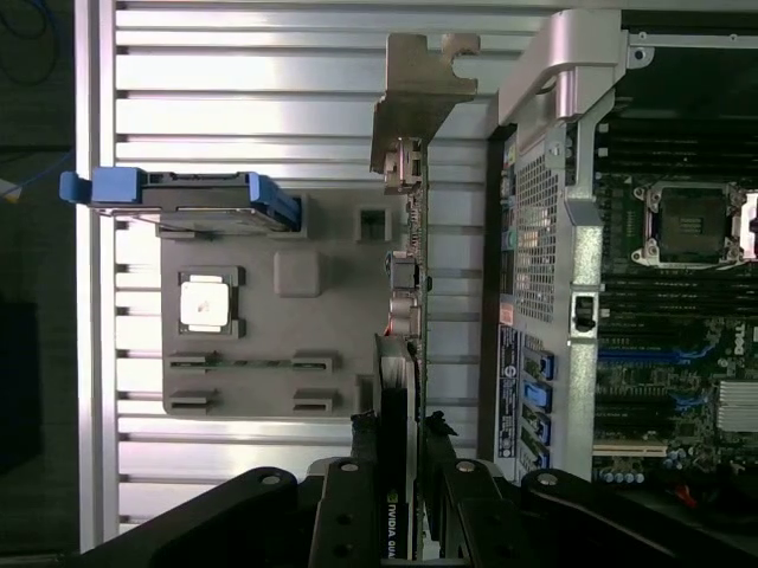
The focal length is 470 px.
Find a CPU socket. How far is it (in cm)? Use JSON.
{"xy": [691, 231], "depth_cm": 40.4}
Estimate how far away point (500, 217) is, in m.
0.408
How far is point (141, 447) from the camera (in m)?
0.440
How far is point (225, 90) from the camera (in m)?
0.424
